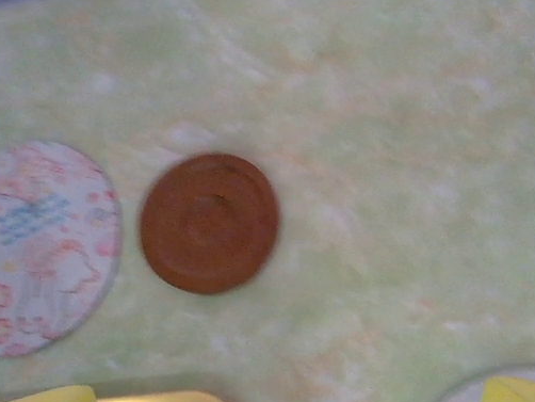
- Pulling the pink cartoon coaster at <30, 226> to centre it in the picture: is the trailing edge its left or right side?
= left
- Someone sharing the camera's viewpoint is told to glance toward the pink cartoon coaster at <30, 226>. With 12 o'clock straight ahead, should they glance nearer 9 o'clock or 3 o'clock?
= 9 o'clock
